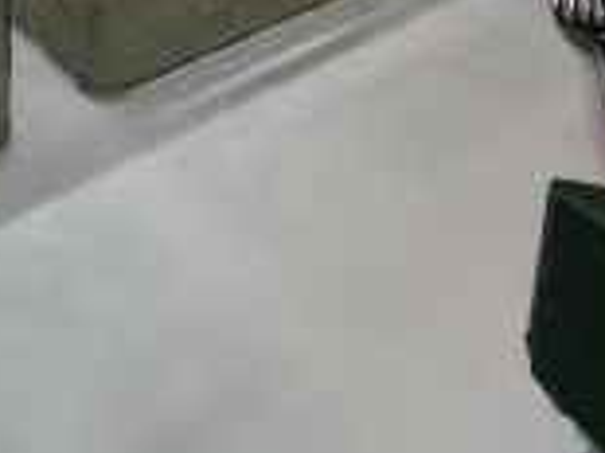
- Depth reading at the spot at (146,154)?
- Approximately 10 inches
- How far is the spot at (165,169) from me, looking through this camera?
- Approximately 10 inches
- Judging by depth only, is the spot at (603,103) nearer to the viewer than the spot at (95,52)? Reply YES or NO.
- NO
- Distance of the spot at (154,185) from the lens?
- Approximately 10 inches
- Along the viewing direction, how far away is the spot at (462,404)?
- Approximately 9 inches
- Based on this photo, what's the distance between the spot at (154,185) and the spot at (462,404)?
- Approximately 4 inches
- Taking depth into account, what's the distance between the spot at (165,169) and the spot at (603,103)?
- Approximately 7 inches
